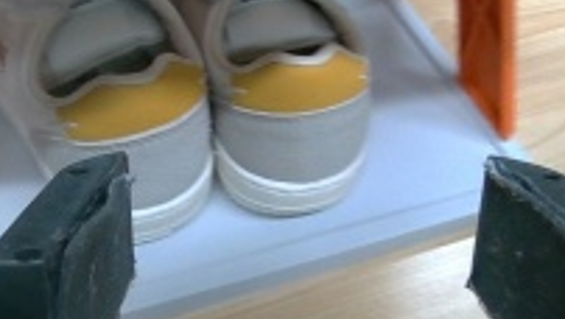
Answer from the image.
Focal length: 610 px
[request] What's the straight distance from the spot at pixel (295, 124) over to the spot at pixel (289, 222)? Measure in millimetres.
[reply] about 52 millimetres
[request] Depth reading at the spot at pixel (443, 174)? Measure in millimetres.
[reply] about 261 millimetres
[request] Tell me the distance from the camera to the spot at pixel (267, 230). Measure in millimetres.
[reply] about 233 millimetres
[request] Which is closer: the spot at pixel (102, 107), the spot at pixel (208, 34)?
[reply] the spot at pixel (102, 107)
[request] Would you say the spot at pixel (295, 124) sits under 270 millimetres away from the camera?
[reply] yes
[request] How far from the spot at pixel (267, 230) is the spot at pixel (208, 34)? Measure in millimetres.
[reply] about 77 millimetres
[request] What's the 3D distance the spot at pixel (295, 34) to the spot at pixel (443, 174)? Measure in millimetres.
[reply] about 95 millimetres
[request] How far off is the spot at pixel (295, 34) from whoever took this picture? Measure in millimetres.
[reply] about 212 millimetres
